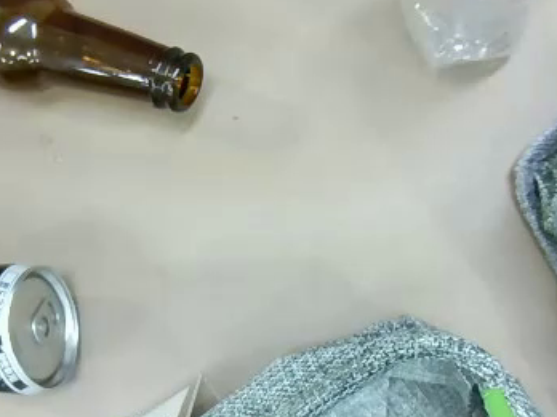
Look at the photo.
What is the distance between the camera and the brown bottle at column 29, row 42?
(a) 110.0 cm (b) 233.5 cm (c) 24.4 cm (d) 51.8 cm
(c) 24.4 cm

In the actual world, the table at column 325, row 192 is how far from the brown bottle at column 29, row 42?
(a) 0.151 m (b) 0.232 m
(a) 0.151 m

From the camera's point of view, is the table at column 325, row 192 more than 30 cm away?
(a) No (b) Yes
(a) No

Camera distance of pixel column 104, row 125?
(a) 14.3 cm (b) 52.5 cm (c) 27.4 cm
(c) 27.4 cm

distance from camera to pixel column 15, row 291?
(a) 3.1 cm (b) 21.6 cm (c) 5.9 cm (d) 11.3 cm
(b) 21.6 cm

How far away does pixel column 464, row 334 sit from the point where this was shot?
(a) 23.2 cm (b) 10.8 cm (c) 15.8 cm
(a) 23.2 cm

